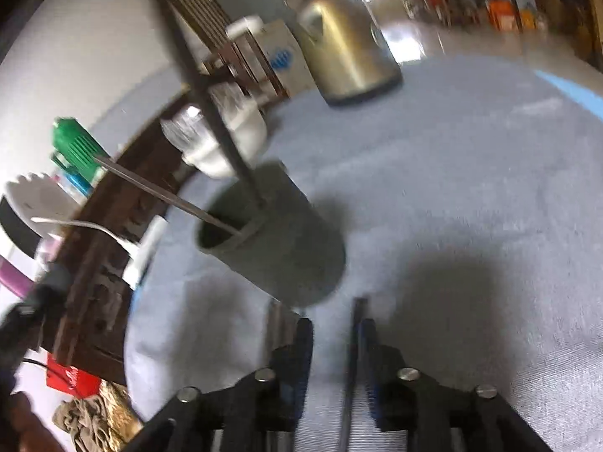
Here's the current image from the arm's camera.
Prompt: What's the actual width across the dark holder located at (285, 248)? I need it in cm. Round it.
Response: 7 cm

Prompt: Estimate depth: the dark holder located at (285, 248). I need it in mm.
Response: 157 mm

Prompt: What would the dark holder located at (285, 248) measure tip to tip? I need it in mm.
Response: 113 mm

